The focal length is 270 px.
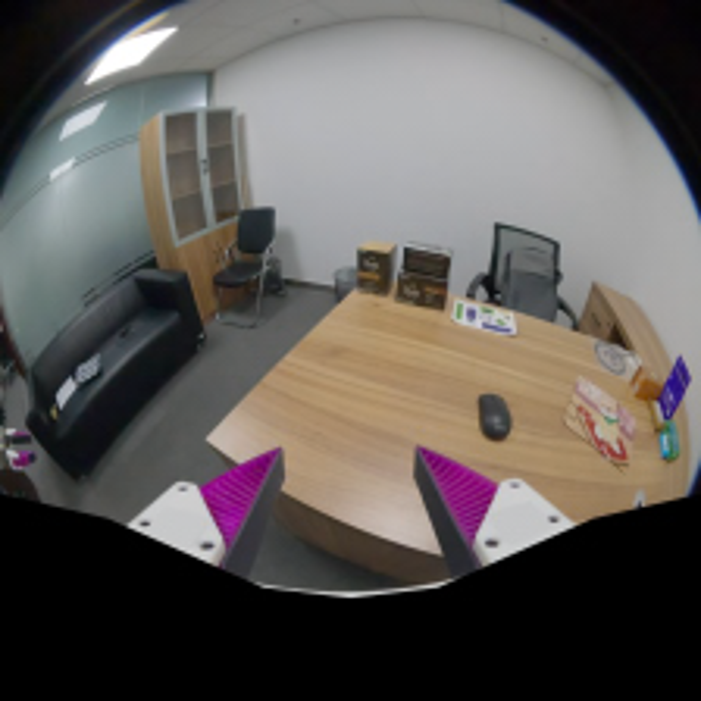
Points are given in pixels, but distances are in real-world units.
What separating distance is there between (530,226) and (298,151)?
1.77 meters

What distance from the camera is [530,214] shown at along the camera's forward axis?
1.33 meters

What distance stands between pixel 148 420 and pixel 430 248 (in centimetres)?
174.1

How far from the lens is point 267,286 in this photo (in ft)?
7.89

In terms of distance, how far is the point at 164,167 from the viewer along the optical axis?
1.11 metres

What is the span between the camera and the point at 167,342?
4.789 ft

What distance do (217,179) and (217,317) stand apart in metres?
1.16

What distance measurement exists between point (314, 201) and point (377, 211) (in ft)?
1.71

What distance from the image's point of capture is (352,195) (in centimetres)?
179.4

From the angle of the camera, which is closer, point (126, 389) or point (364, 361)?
point (364, 361)

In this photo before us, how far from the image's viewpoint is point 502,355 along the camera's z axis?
2.010ft

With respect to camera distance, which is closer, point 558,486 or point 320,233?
point 558,486

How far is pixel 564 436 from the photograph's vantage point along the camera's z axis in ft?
1.34

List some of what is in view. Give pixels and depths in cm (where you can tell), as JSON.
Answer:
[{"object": "black office chair", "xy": [527, 276], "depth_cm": 114.0}, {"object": "mouse", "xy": [492, 414], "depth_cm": 44.3}, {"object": "dark sofa", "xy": [104, 367]}, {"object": "wooden cabinet", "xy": [195, 195], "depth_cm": 150.1}, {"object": "wooden worktop", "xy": [377, 392], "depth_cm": 54.0}]

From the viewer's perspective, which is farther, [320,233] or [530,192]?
[320,233]

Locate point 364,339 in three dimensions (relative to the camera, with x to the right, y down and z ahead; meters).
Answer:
(0.034, -0.024, 0.675)

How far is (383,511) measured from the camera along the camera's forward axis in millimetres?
355

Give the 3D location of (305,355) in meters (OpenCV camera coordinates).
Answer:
(-0.106, 0.014, 0.632)
